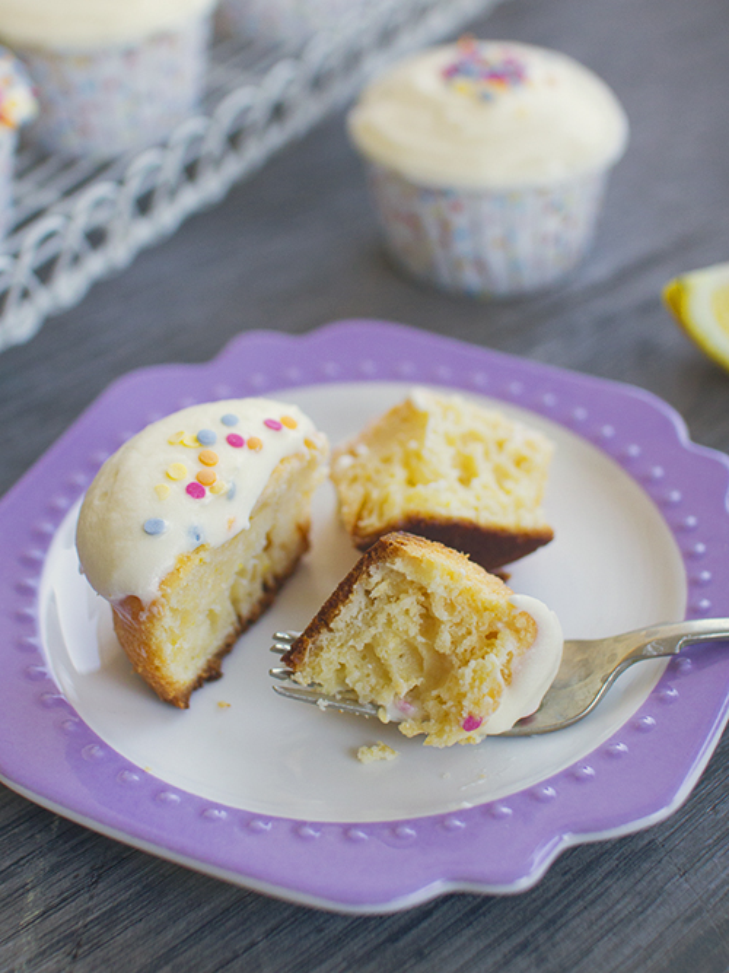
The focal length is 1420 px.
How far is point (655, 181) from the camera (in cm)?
43.7
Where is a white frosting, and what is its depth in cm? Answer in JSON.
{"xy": [489, 120], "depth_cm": 35.6}
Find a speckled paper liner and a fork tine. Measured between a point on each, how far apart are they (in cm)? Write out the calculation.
Speckled paper liner: pixel (487, 231), depth ≈ 36.9 cm
Fork tine: pixel (324, 700), depth ≈ 27.4 cm
Offset across the image ≈ 11.5 cm
Depth offset = 36.9 − 27.4 = 9.5 cm
Total distance = √(offset across the image² + depth offset²) = √(11.5² + 9.5²) = 14.9 cm
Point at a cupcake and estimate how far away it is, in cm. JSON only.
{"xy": [489, 164], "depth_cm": 35.6}
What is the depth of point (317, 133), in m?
0.46
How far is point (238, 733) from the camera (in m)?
0.28
